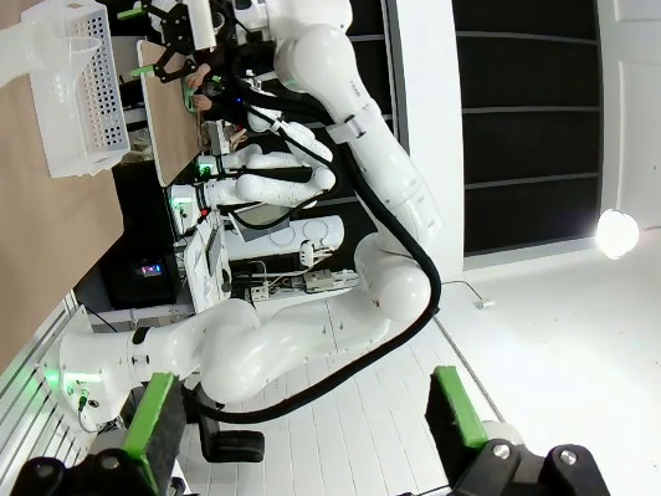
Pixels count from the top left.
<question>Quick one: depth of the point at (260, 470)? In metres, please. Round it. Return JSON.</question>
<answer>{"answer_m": 2.82}</answer>
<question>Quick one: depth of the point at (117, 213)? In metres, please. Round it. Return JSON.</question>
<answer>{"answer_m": 0.85}</answer>
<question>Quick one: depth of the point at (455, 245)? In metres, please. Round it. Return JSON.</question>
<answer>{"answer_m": 5.16}</answer>
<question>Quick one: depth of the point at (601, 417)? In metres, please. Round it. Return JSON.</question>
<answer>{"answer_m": 2.96}</answer>
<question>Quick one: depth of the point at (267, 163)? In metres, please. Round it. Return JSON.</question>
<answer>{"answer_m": 2.67}</answer>
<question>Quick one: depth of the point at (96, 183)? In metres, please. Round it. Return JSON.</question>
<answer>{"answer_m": 0.76}</answer>
